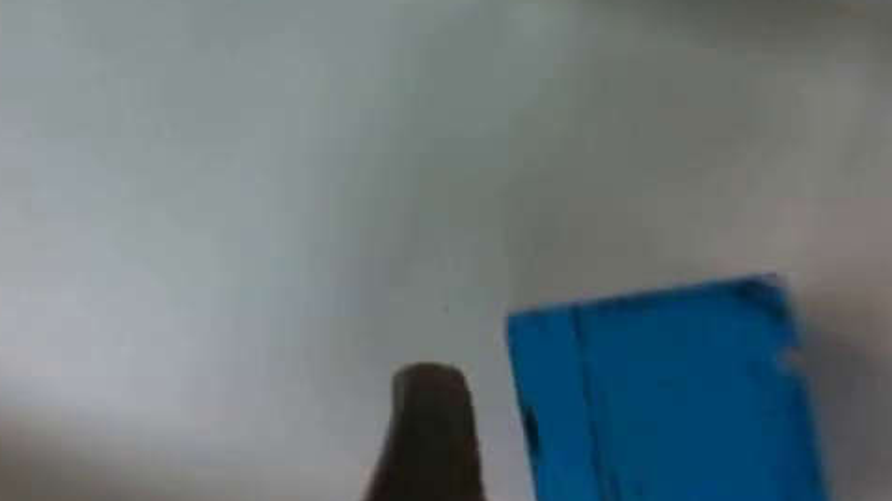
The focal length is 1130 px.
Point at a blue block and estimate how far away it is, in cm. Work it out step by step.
Location: (667, 405)
Edge pixels: (528, 453), (808, 411)
Span in the image = √((808 − 528)² + (453 − 411)²) = 283 px
Actual span ≈ 5.1 cm
Distance from the camera = focal length × actual span / span in the image = 1130 × 5.1 / 283 = 20.4 cm
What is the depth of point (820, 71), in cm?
25.4
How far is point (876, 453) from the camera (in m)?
0.263
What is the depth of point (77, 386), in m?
0.300
